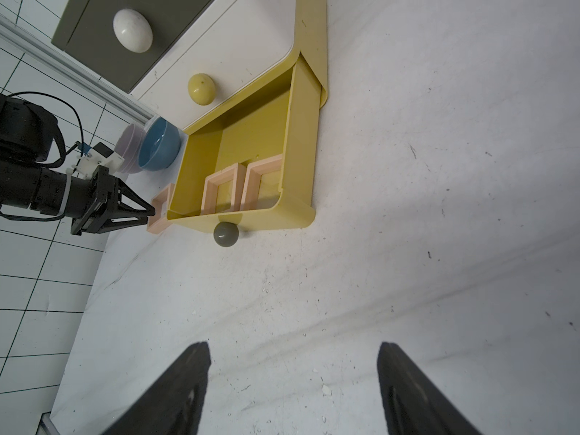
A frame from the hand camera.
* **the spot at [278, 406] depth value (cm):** 21.6
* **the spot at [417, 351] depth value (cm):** 16.8
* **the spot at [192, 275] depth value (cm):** 35.3
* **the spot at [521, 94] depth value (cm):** 17.7
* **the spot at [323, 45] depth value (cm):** 30.8
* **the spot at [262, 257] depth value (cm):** 28.3
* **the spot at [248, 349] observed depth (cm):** 25.4
